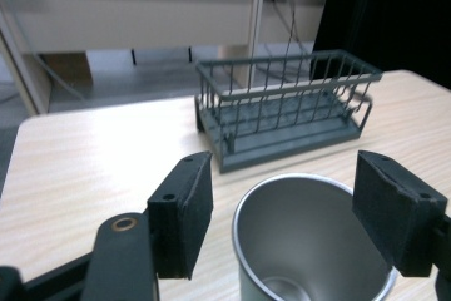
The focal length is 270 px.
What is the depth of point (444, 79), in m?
1.207
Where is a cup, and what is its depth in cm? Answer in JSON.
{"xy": [310, 258], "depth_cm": 20.8}
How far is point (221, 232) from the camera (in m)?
0.263
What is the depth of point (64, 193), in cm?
27.4
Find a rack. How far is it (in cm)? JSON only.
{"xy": [318, 85], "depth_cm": 31.7}
